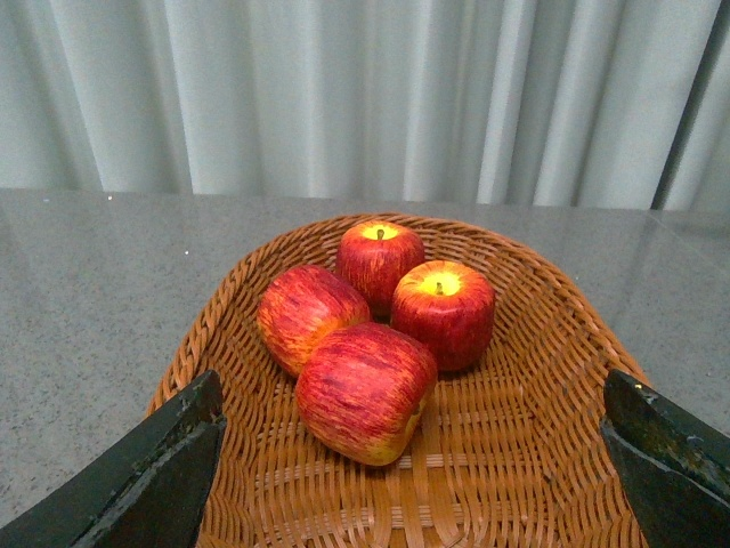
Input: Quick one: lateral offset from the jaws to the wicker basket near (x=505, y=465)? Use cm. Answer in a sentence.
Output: The lateral move that lines the hand up with the wicker basket near (x=505, y=465) is 6.8 cm to the right.
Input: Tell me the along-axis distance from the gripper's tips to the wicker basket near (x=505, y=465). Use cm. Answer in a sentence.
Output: For the fingertips to be even with the wicker basket near (x=505, y=465), the arm must advance 8.6 cm.
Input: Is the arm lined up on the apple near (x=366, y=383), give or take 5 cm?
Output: No
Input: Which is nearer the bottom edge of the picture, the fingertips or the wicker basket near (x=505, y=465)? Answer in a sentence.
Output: The wicker basket near (x=505, y=465) is nearer the bottom of the picture than the fingertips.
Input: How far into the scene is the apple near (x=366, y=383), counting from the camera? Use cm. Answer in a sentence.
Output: In this image, the depth of the apple near (x=366, y=383) is roughly 21.7 cm.
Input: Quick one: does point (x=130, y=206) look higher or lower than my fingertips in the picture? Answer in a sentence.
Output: In the picture, point (x=130, y=206) appears higher than the fingertips.
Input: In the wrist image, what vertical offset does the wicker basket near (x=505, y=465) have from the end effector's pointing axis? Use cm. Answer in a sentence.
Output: In the wrist camera image, the vertical offset of the wicker basket near (x=505, y=465) from the gripper's pointing line is 14.1 cm down.
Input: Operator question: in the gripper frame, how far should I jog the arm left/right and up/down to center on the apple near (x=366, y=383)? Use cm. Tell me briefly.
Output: You'd move 0.8 cm to the left and 8.1 cm down.
